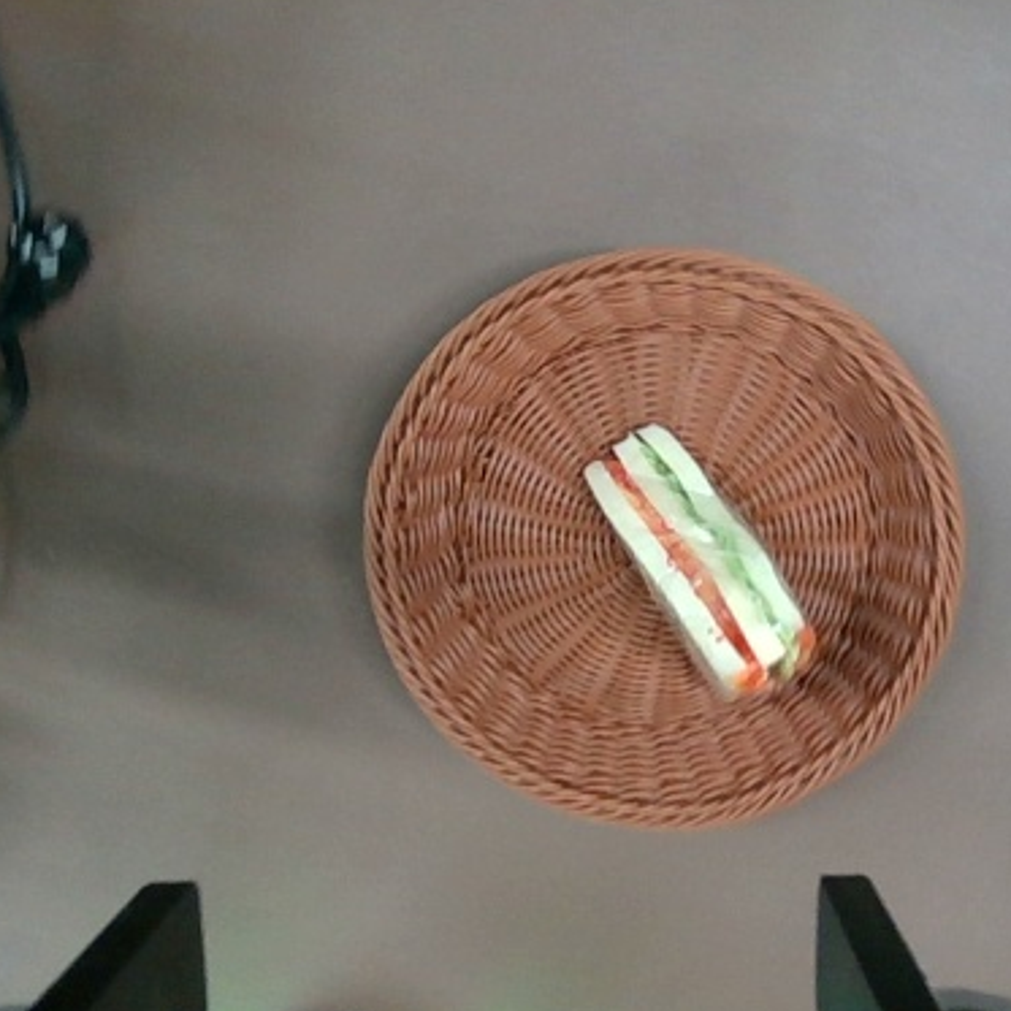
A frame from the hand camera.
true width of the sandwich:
2.0 in
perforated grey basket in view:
No
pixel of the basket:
(500, 584)
